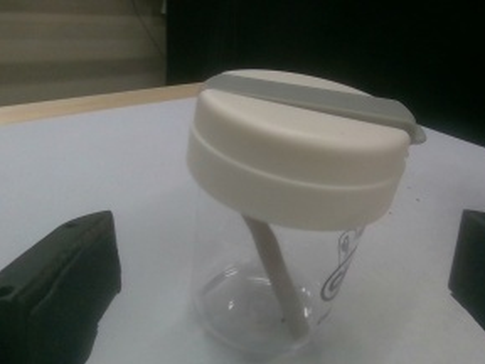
Q1. Could the gripper sweep through the whole left half of the photo and hit the grey strip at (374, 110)?
A1. no

Q2. Would a hand coming straight in from the left edge of the frame pass the white lid's horizontal position before reaching the grey strip's?
A2. yes

